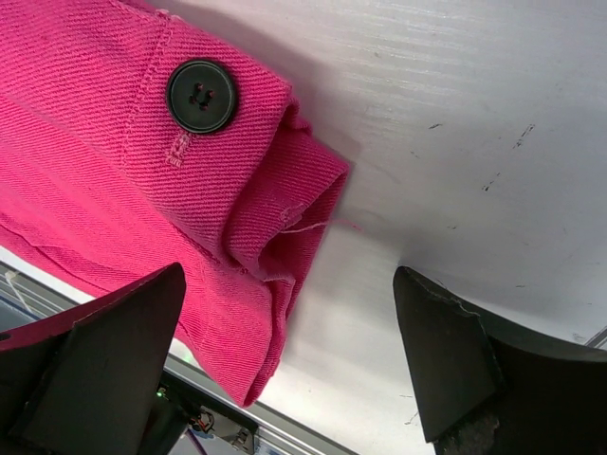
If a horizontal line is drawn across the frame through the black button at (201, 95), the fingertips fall below it.
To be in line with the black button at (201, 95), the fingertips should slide 0.9 inches to the left.
